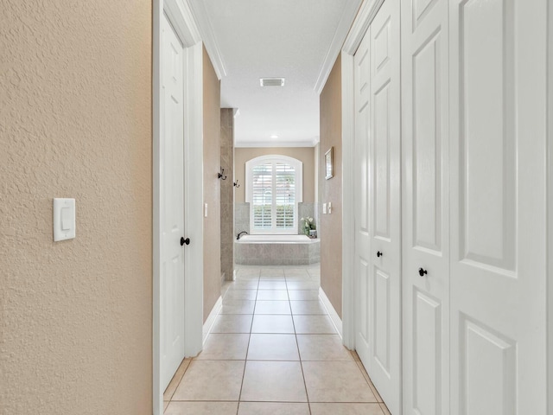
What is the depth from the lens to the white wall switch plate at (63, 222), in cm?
81.0
